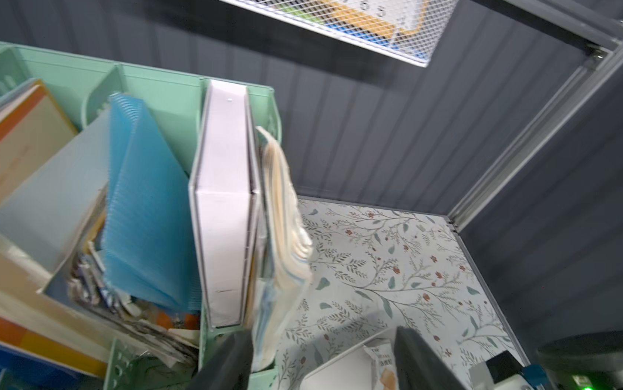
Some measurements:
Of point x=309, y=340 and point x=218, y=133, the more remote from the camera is point x=309, y=340.
